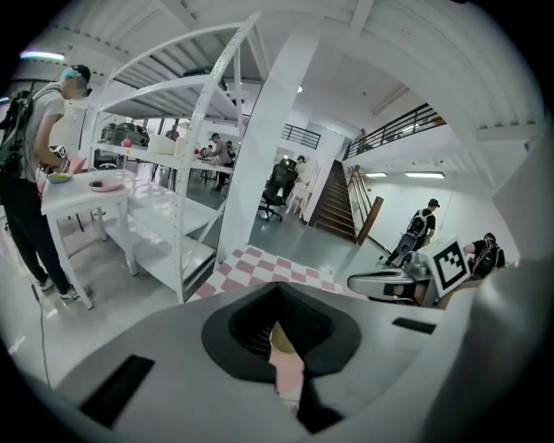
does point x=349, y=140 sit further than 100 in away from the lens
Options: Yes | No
Yes

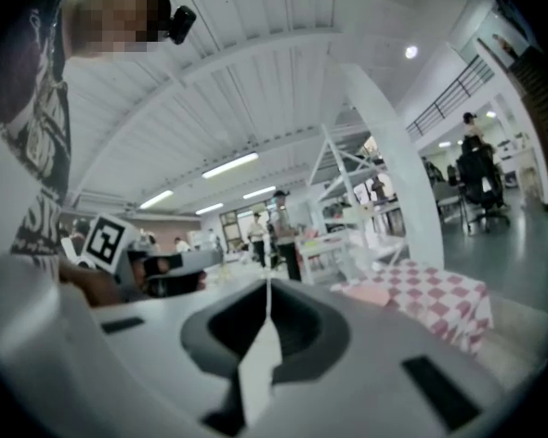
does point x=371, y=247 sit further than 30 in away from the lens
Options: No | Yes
Yes

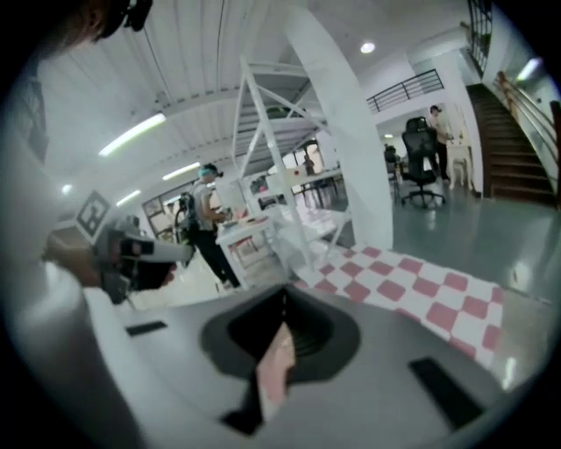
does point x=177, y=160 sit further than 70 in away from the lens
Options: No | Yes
Yes

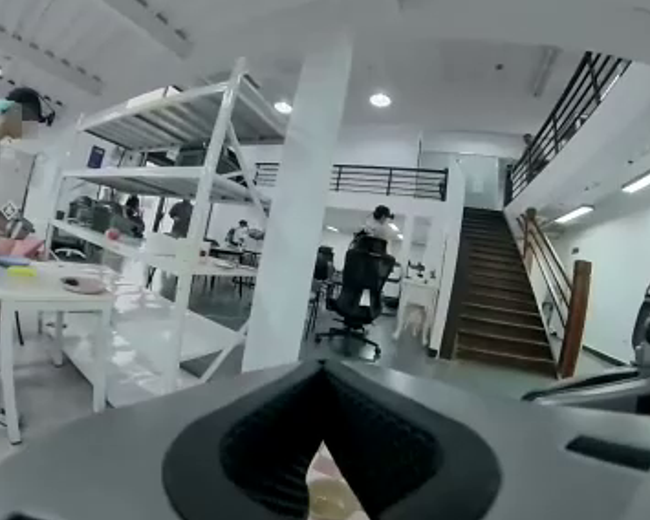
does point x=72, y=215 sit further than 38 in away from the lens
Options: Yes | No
Yes

